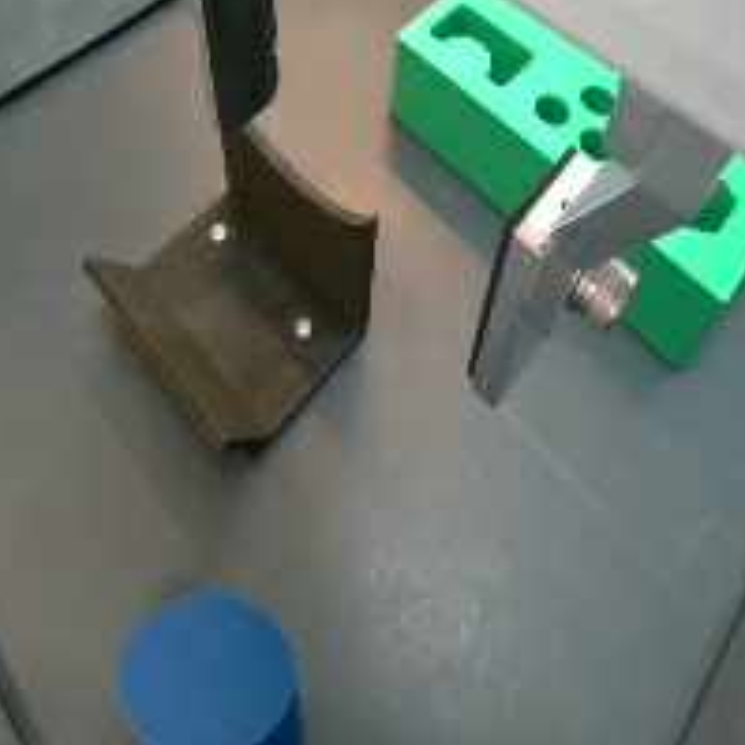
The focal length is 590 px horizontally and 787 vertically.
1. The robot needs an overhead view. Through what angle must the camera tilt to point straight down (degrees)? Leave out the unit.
31
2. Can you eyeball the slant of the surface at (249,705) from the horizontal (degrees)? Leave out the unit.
0
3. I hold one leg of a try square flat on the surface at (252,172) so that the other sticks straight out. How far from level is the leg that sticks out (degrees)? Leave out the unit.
2
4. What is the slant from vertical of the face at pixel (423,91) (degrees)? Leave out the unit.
1
